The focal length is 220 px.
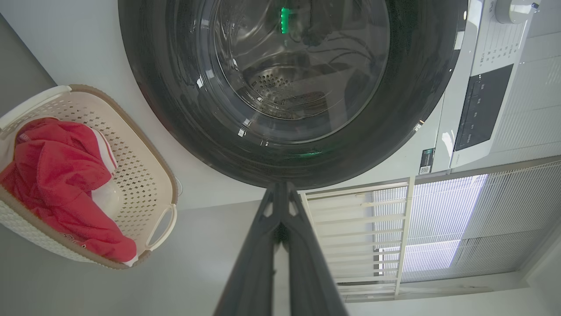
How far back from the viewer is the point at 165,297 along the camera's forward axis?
55.6cm

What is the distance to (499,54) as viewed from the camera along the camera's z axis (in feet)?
1.05

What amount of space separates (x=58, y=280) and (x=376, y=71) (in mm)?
635

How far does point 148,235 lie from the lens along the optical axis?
40.4cm

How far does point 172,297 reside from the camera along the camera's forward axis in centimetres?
57.9

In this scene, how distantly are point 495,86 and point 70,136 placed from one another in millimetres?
723

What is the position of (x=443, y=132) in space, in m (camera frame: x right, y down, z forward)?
(0.306, -0.038, 0.397)

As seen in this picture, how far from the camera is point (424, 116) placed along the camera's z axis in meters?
0.34

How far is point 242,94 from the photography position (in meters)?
0.42

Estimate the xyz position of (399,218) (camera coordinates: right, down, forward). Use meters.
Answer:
(0.998, 0.556, 1.797)

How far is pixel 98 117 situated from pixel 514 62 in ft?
2.40

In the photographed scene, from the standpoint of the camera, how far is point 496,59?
1.068 feet

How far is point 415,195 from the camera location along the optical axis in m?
1.64

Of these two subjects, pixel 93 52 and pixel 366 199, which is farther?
pixel 366 199

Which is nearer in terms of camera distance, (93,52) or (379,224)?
(93,52)

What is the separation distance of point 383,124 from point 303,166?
0.530ft

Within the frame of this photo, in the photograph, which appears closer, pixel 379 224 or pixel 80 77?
pixel 80 77

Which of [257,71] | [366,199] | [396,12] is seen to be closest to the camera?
[396,12]

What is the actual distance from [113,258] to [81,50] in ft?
1.16

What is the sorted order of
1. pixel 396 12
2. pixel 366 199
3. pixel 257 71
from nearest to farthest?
pixel 396 12 → pixel 257 71 → pixel 366 199

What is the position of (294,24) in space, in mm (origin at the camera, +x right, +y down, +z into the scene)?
(22, -208, 342)

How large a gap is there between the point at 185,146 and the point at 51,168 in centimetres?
19.2

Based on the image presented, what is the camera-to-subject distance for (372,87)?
13.66 inches
